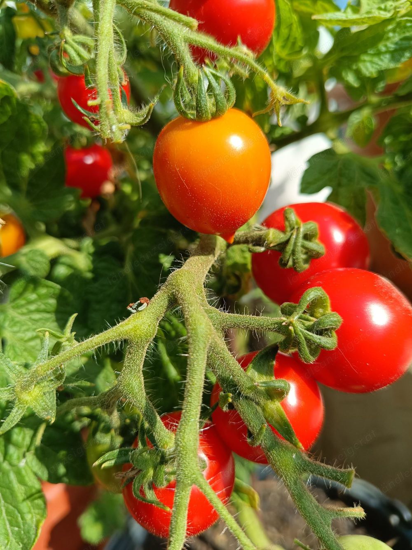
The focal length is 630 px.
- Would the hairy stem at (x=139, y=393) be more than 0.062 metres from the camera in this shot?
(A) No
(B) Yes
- (B)
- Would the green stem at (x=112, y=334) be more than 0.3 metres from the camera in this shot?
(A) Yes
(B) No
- (B)
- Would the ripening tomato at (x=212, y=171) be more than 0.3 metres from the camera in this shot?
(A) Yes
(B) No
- (B)
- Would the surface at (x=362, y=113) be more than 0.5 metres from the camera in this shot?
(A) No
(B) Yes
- (A)
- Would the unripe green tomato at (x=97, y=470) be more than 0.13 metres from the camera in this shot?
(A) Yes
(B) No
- (A)
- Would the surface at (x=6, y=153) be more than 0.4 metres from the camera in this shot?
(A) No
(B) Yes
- (A)
